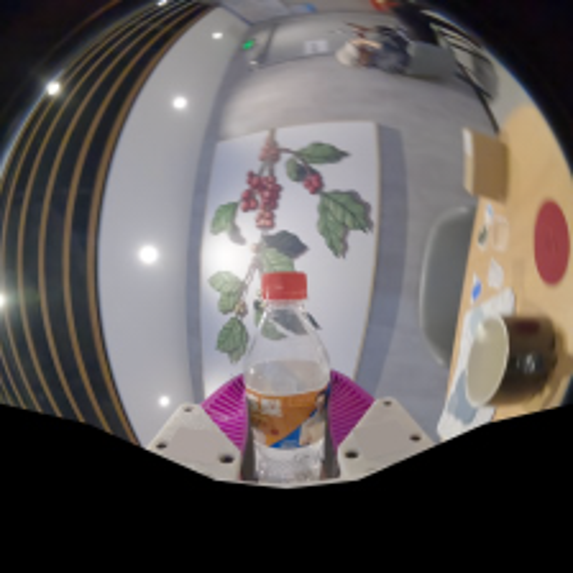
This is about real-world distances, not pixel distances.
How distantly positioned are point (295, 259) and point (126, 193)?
1330 millimetres

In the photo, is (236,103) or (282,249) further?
(236,103)

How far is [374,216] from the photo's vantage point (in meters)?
1.103

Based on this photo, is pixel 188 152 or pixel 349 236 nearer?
pixel 349 236

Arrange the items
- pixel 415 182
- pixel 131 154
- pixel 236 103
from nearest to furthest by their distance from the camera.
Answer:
1. pixel 415 182
2. pixel 131 154
3. pixel 236 103

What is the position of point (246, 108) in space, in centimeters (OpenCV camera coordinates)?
(-33.0, -146.4, 139.5)

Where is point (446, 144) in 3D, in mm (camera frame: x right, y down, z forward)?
(984, -868, 876)

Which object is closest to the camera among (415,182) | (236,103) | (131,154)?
(415,182)

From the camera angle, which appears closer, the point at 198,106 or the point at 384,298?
the point at 384,298

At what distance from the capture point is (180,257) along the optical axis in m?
1.753

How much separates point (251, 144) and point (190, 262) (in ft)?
3.454

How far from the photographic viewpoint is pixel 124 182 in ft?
3.810

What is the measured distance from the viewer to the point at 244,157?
1393 millimetres

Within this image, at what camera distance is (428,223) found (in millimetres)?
1015

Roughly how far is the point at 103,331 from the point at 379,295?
1879 mm

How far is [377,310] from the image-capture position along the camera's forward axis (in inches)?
46.69

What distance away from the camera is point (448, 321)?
79.1cm

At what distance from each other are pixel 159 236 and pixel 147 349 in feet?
3.081

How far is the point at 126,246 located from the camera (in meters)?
1.313

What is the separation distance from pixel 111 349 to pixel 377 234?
199.5cm

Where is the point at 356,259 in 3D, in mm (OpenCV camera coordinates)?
(379, -139, 1167)

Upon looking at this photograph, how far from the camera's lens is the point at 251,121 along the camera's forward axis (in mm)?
1385

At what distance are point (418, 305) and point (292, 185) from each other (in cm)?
101.6
